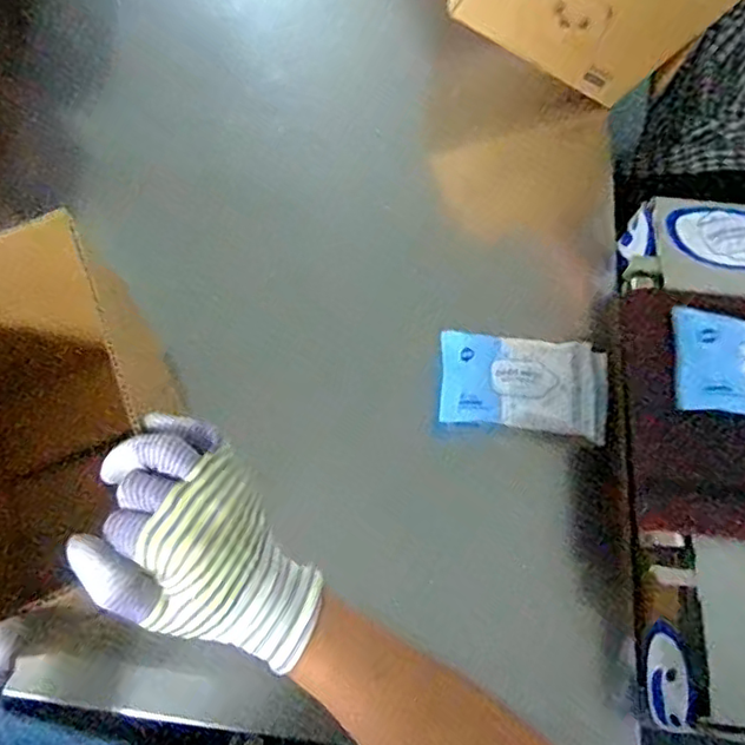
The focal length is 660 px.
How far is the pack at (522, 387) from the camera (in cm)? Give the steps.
Edge pixels: (439, 379), (607, 395)
Physical size: about 14.7 cm
Apparent size = sqrt((607 - 439)^2 + (395 - 379)^2) = 169 px
Distance from the camera = focal length * physical size / apparent size = 660 * 14.7 / 169 = 57.4 cm
